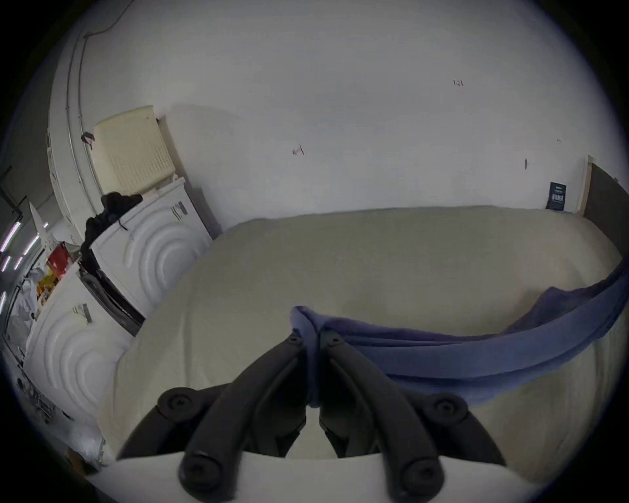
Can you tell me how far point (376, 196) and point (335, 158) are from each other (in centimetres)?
21.5

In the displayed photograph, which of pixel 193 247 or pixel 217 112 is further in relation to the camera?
pixel 193 247

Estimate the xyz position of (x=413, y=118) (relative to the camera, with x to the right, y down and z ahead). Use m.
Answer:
(0.333, -0.453, 0.464)

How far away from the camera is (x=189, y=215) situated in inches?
31.24

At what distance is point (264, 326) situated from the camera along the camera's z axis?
14.07 inches

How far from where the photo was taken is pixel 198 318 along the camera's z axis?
0.415m

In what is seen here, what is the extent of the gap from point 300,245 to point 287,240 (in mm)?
75

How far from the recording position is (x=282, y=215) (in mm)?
870

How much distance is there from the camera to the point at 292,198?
799 millimetres

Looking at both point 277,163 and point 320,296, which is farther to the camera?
point 277,163

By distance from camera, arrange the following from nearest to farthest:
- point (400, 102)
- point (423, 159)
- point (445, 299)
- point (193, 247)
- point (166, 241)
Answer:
1. point (445, 299)
2. point (400, 102)
3. point (423, 159)
4. point (166, 241)
5. point (193, 247)

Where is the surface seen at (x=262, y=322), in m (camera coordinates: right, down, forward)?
(-0.110, 0.149, 0.367)

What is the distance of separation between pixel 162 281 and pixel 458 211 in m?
1.219

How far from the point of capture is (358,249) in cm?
49.7

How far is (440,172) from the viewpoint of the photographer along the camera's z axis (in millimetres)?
544

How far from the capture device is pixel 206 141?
70.4cm

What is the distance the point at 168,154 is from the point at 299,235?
2.850 feet

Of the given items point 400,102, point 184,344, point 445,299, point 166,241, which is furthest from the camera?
point 166,241

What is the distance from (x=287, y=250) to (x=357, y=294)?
28.8 centimetres

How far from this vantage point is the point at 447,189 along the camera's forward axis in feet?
1.863

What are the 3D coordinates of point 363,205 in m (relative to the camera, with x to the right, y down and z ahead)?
(0.197, -0.192, 0.723)

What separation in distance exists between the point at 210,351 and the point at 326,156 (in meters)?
0.713

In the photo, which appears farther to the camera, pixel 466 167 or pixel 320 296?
pixel 466 167
